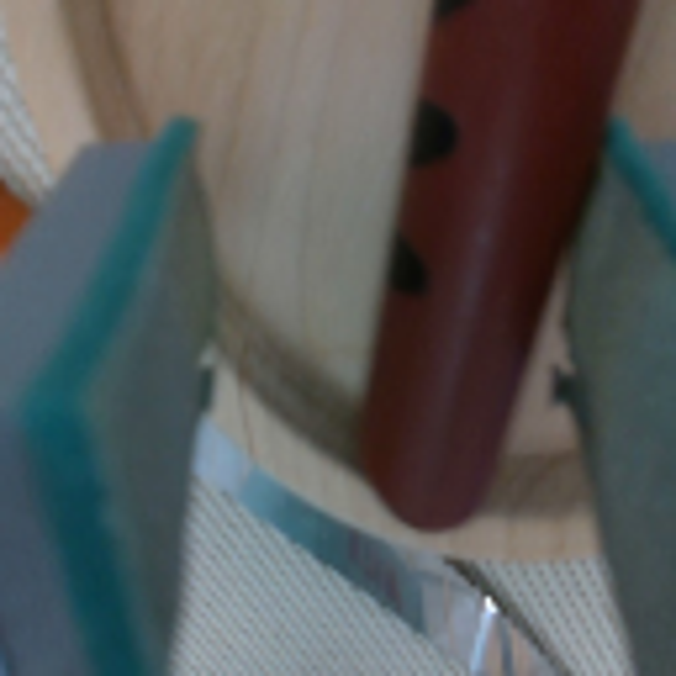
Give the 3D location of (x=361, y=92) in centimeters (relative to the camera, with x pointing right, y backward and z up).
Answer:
(0.3, -7.5, 2.2)

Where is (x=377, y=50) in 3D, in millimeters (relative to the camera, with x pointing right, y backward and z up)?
(5, -74, 25)

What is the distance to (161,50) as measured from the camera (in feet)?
0.239

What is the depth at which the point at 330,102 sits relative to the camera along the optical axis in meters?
0.076

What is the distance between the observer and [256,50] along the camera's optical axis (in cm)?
7.3

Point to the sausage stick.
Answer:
[488,240]

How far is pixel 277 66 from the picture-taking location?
74mm

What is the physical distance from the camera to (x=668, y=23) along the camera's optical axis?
0.239 ft

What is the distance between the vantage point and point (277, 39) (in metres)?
0.073

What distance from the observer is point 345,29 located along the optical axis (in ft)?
0.239

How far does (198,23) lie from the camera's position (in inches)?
2.83
